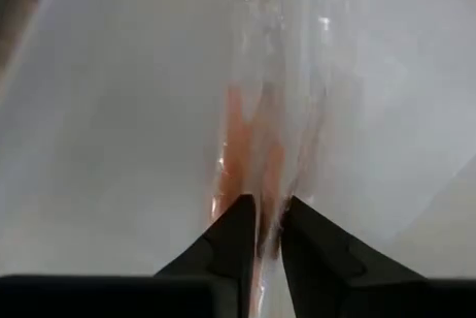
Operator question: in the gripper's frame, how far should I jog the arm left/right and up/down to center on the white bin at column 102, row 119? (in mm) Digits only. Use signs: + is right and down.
[-55, -26]
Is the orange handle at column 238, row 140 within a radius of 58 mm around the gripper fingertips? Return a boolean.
true
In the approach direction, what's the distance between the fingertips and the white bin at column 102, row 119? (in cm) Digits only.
1.3
